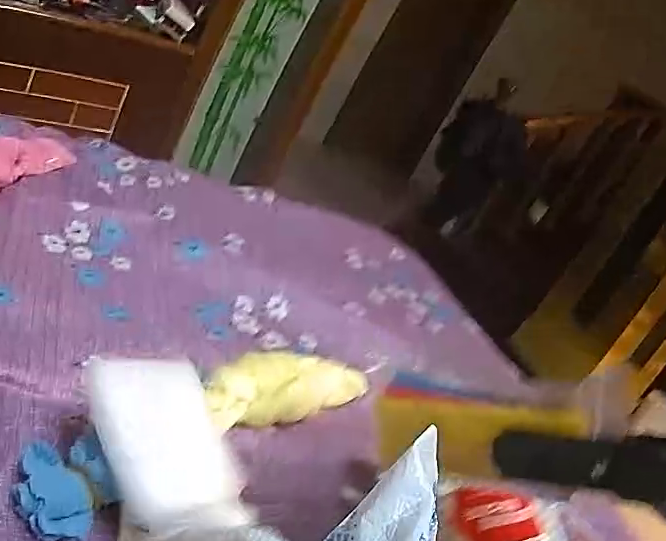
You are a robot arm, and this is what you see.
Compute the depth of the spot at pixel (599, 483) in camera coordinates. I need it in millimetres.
174 mm.
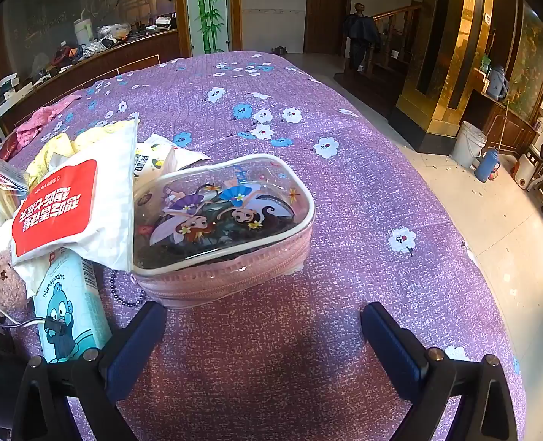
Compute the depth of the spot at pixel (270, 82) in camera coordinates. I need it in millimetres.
309 mm.
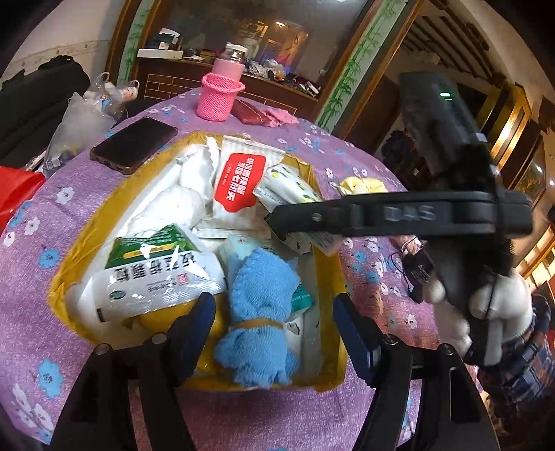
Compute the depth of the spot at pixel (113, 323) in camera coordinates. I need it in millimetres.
101 mm.
